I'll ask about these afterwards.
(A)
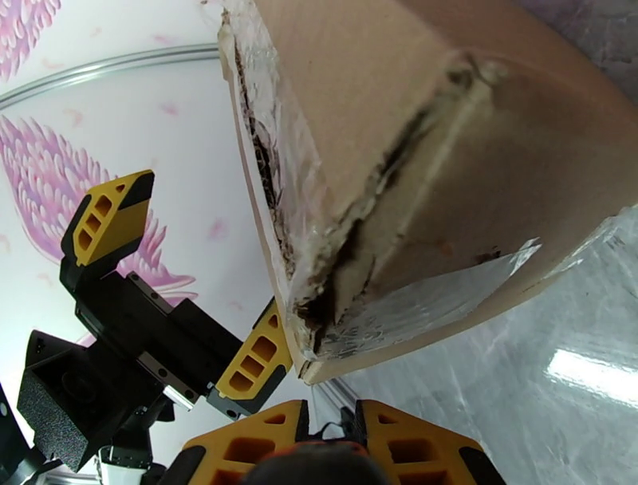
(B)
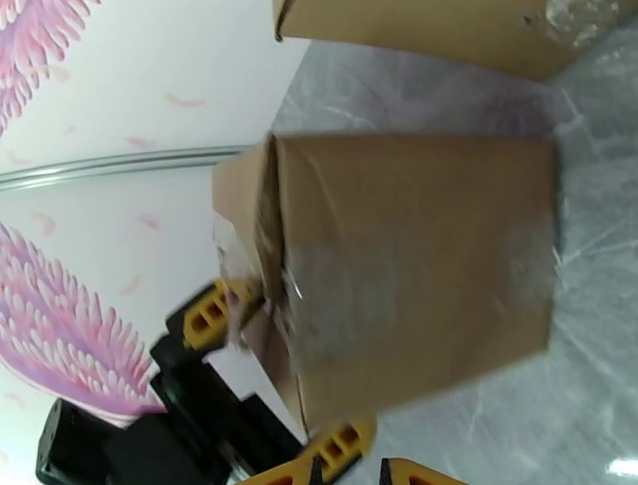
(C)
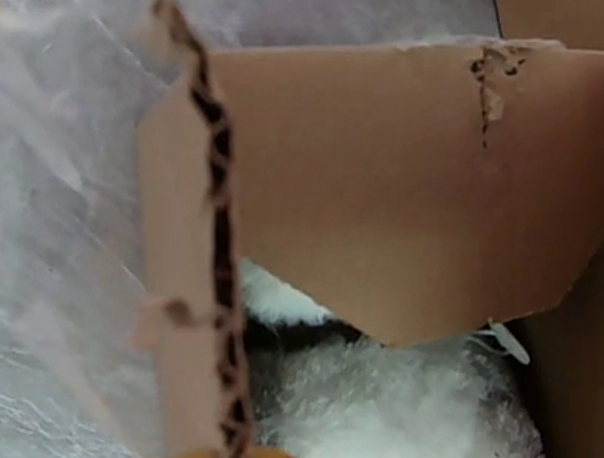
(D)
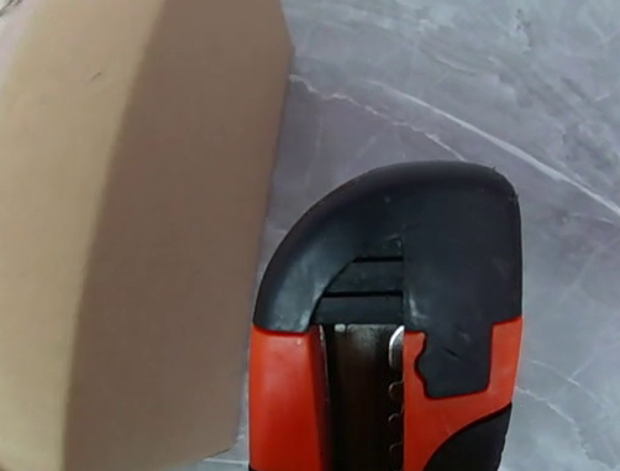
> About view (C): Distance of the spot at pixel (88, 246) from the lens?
27.1 centimeters
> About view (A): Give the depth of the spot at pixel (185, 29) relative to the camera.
52.6 centimeters
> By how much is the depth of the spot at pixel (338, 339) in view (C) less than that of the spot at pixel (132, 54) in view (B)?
33.0 centimeters
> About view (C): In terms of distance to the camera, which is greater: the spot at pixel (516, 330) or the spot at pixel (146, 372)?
the spot at pixel (146, 372)
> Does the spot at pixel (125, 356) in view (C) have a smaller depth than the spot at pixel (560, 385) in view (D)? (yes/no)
no
